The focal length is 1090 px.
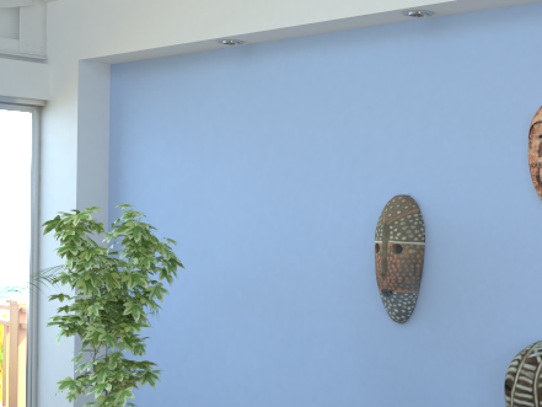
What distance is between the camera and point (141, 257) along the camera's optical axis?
434 cm

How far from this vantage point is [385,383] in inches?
180

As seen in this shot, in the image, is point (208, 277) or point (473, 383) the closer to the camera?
point (473, 383)

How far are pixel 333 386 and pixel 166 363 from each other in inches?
50.2

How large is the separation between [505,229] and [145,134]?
2477mm

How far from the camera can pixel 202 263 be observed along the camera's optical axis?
5.58 metres

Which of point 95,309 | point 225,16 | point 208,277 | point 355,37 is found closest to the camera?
point 95,309

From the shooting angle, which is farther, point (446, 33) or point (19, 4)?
point (19, 4)

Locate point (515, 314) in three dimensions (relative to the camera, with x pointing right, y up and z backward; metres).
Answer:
(0.93, -0.42, -4.07)

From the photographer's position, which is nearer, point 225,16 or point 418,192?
point 418,192

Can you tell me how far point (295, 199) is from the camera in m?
5.05

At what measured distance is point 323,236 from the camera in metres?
4.90

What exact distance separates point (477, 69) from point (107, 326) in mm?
1743

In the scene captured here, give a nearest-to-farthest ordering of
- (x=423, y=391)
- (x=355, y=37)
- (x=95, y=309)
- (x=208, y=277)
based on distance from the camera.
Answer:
(x=95, y=309) < (x=423, y=391) < (x=355, y=37) < (x=208, y=277)

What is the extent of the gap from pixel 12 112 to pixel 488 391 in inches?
134

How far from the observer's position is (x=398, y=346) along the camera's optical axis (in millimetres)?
4531

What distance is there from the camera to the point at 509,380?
12.8ft

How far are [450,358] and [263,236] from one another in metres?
1.26

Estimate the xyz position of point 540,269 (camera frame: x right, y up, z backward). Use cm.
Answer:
(100, -25, -399)

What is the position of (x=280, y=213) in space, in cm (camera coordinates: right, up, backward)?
(5, -5, -512)

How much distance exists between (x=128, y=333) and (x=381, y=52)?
1.59 metres

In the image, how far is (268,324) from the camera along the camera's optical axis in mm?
5176

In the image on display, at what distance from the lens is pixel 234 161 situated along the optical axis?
540 cm
